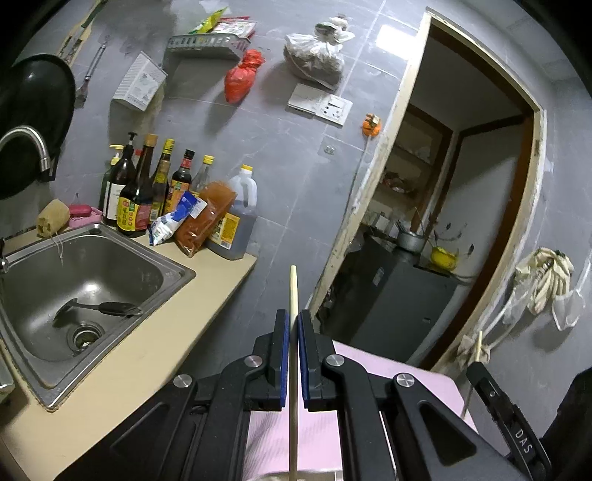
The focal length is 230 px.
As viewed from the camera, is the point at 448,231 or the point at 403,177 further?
the point at 403,177

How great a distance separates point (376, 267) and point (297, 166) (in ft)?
2.67

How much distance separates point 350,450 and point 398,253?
1.34m

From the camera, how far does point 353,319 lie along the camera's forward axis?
1.26 m

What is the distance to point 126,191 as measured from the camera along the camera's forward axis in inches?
17.17

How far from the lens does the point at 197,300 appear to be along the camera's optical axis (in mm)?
394

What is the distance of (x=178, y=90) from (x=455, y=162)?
77.54 inches

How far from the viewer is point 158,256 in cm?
46.6

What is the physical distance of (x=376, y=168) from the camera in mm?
598

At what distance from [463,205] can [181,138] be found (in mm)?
1688

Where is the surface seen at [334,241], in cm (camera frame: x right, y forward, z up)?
(12.3, 66.2, 4.8)

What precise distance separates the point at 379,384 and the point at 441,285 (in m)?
1.28

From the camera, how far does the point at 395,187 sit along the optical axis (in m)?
1.77

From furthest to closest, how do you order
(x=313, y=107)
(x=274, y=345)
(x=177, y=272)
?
(x=313, y=107), (x=177, y=272), (x=274, y=345)

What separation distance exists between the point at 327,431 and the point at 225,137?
727 millimetres

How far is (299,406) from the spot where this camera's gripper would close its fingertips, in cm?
21.3

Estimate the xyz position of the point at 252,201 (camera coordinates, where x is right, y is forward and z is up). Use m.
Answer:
(-0.105, 0.571, 0.145)

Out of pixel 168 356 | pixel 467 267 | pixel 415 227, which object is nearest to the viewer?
pixel 168 356

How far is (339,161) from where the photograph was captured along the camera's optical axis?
58.9 centimetres

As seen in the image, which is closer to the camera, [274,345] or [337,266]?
[274,345]

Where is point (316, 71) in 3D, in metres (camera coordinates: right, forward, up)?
(0.064, 0.450, 0.493)

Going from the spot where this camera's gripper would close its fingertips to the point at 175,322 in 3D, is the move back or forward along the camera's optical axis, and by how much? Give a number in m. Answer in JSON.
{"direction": "forward", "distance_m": 0.189}

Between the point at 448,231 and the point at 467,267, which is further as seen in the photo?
the point at 448,231

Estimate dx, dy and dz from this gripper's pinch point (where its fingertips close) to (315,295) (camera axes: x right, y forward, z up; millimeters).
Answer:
(72, 592, -85)

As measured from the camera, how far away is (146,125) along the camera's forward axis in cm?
53.3

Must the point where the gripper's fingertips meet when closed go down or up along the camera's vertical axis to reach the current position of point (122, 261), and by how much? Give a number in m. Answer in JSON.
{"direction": "up", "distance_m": 0.027}

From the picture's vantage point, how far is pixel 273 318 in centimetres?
75.4
